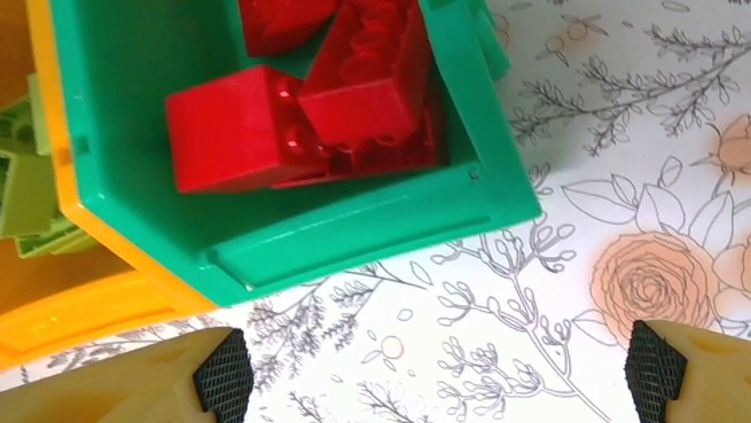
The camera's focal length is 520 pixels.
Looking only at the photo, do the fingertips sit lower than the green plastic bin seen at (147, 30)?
yes
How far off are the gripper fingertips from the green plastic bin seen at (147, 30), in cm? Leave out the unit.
15.8
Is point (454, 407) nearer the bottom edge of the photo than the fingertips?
yes
